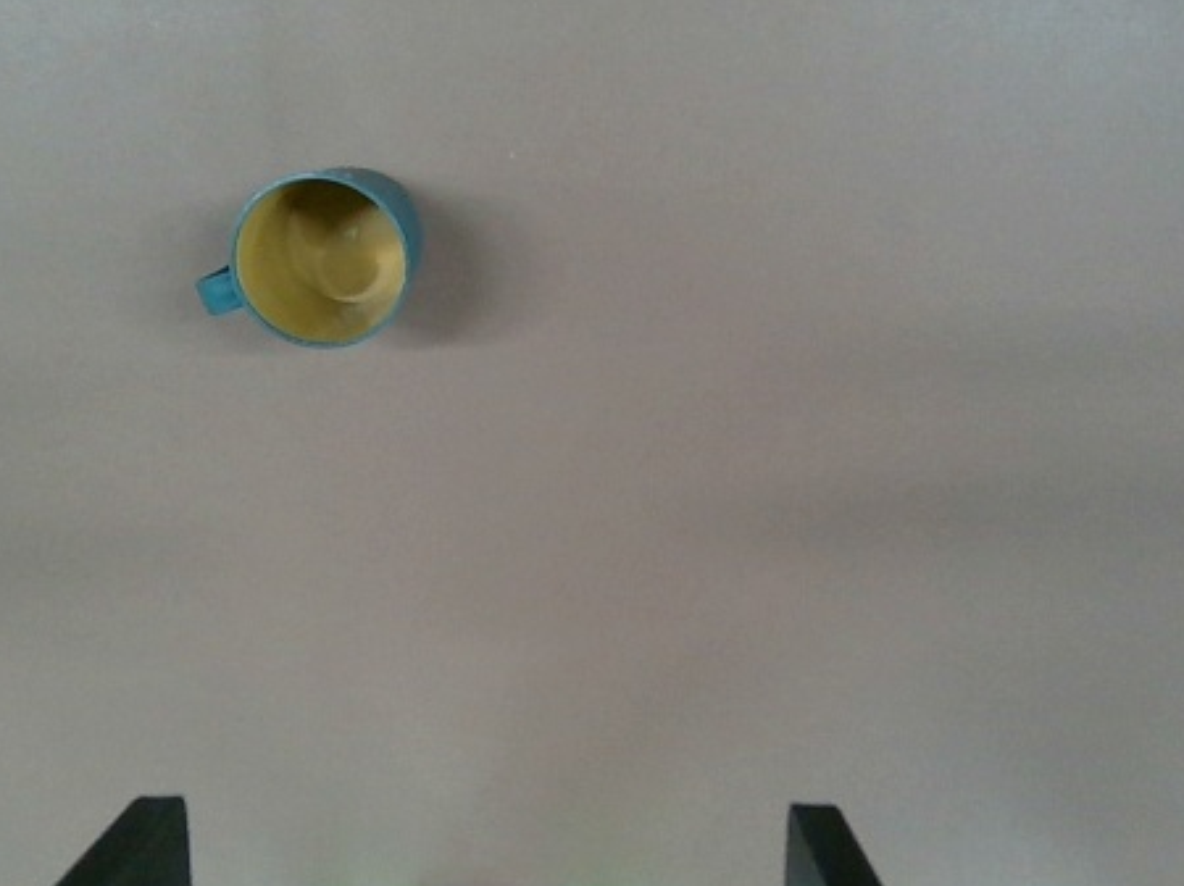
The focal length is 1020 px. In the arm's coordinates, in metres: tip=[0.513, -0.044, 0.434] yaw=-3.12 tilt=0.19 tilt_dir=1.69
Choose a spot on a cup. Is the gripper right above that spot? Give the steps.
Cup: pixel (327, 243)
Spot straight below the gripper: (522, 329)
Gap right in the picture ≈ -0.106 m
Gap up in the picture ≈ 0.050 m
Picture right, in the arm's axes = (cos(yaw), sin(yaw)) = (cos(-3.12), sin(-3.12)) = (-1.000, -0.022)
Picture up, in the arm's axes = (-sin(yaw), cos(yaw)) = (0.022, -1.000)
Move = gap right × picture right + gap up × picture up = -0.106 × (-1.000, -0.022) + 0.050 × (0.022, -1.000) = (0.107, -0.048) m
Goal = tip + move = (0.513, -0.044) + (0.107, -0.048) = (0.620, -0.092) m
Length of the move = √(0.107² + (-0.048)²) = 0.117 m
Lined up (within 0.02 m)? 0.117 ≥ 0.02, so no
